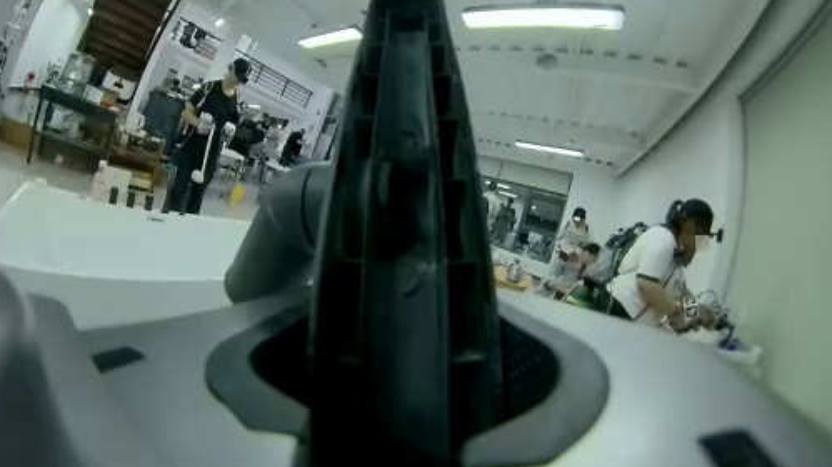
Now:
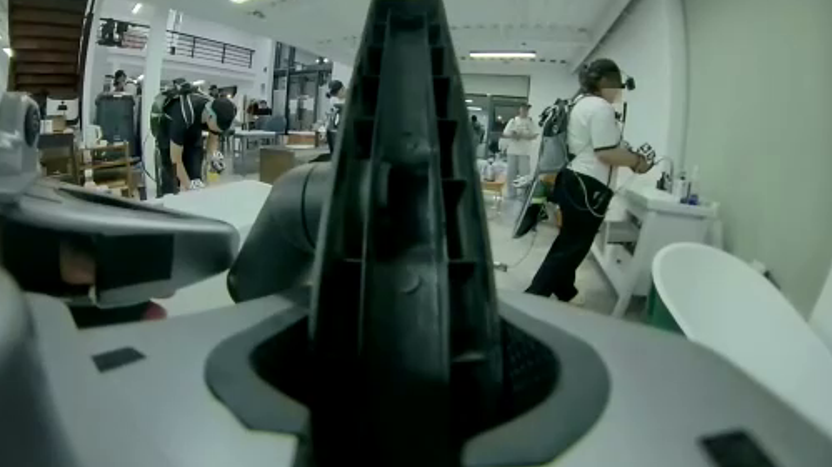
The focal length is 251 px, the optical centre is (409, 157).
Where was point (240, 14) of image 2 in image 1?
[306, 58]
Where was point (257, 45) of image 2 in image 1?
[316, 90]
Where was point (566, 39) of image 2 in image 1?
[615, 142]
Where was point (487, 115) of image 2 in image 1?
[523, 204]
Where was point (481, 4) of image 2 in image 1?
[535, 95]
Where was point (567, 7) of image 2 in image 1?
[622, 110]
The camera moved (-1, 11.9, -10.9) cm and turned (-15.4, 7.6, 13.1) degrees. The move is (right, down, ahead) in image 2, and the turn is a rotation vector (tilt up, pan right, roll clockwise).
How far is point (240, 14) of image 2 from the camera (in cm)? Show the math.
Match in image 1: (306, 58)
Lens distortion: too large to triangulate
Depth by eye ~ 349.8 cm
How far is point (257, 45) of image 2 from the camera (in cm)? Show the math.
Match in image 1: (316, 90)
Lens distortion: too large to triangulate
Depth by eye ~ 478.7 cm
